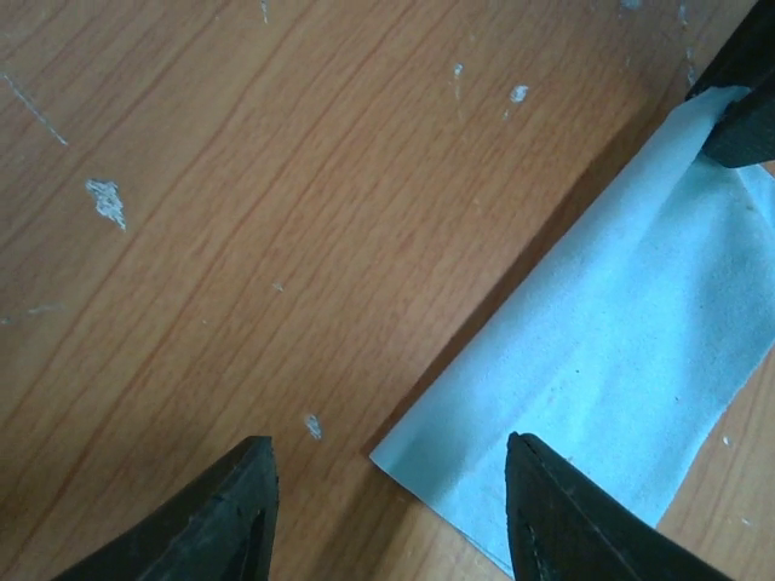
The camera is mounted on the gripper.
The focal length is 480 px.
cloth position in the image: (606, 363)
